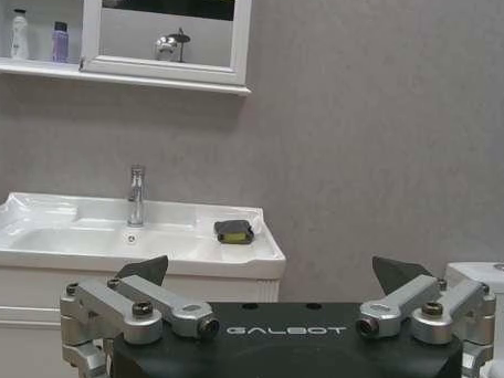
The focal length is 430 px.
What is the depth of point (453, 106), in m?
1.243
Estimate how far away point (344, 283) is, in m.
1.356
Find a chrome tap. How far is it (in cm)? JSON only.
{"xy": [136, 214], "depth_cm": 121.2}
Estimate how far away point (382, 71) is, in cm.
122.3
